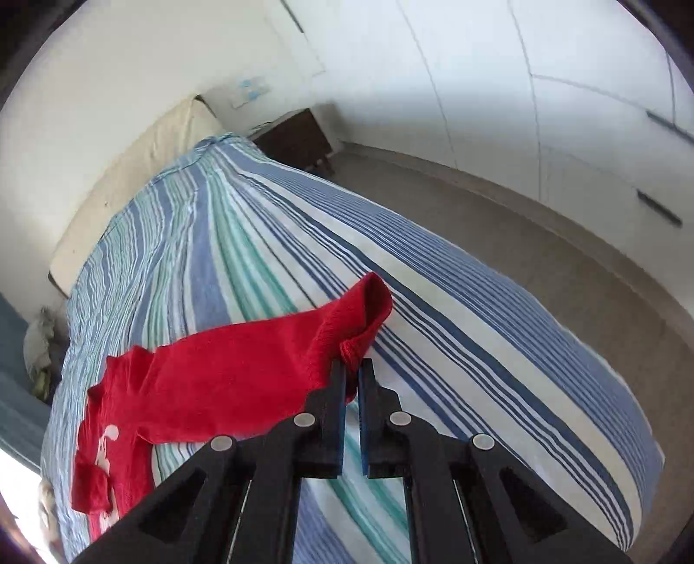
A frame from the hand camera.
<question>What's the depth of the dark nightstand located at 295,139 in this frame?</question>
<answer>132.3 cm.</answer>
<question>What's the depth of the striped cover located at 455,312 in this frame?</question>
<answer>17.7 cm.</answer>
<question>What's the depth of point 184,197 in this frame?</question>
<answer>98.7 cm.</answer>
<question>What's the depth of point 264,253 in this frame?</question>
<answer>30.6 cm.</answer>
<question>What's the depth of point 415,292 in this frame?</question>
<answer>19.9 cm.</answer>
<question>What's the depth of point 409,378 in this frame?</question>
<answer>16.1 cm.</answer>
